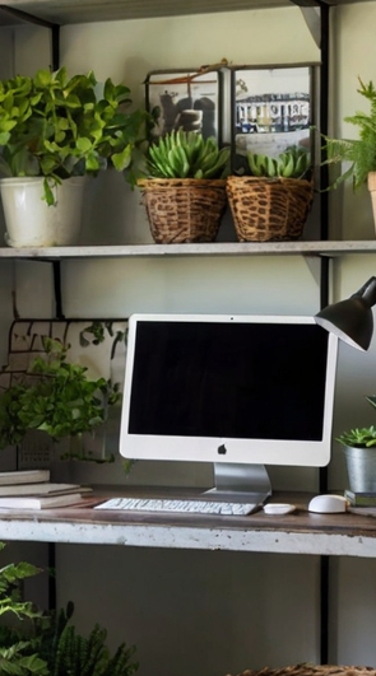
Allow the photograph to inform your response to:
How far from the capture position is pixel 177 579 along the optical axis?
382 centimetres

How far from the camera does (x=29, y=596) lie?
13.0ft

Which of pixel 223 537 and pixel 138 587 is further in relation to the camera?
pixel 138 587

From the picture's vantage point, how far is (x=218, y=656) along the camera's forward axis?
3.79 meters

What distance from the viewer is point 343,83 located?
3627 mm

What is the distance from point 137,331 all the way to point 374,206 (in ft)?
2.15

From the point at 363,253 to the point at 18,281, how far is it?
992 millimetres

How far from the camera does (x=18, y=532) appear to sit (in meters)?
3.15

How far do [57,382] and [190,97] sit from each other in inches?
32.4

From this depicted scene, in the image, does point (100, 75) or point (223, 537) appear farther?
point (100, 75)

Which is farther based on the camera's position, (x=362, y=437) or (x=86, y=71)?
(x=86, y=71)

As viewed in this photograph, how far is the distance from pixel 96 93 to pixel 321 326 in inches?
41.0

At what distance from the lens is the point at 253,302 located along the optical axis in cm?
373

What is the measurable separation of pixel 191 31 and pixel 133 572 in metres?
1.46

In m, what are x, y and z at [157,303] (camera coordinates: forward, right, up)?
(3.82, -0.08, 0.09)

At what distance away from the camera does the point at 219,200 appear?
11.6 feet

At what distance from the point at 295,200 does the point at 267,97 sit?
0.38 meters

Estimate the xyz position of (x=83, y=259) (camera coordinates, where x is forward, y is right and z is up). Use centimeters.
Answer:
(389, -29, 22)

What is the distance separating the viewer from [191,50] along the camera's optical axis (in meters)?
3.78

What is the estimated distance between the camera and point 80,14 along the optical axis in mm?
3795

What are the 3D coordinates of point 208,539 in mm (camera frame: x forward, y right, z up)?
(2981, 43, -423)
